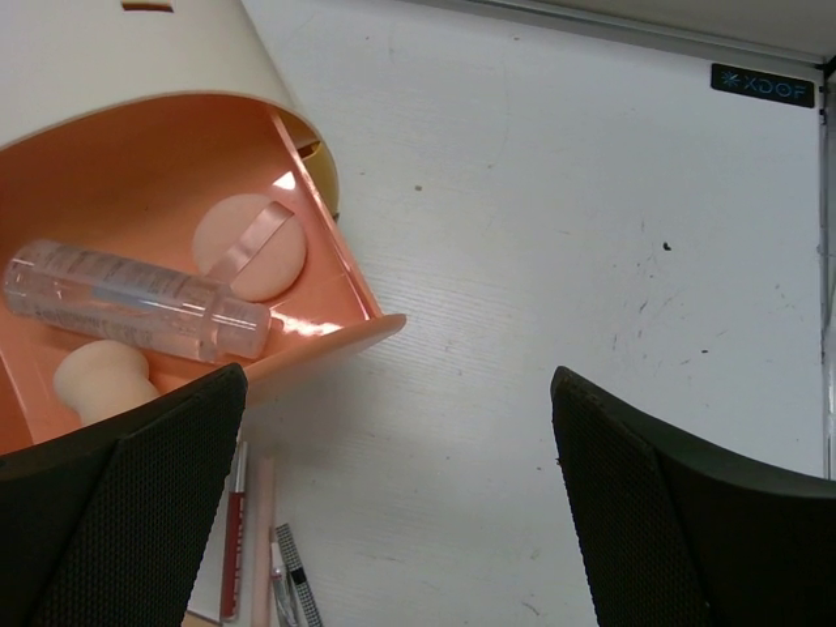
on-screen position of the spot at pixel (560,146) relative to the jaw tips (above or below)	above
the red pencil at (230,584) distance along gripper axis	0.006 meters
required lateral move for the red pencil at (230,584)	left
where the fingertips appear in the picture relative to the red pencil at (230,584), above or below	above
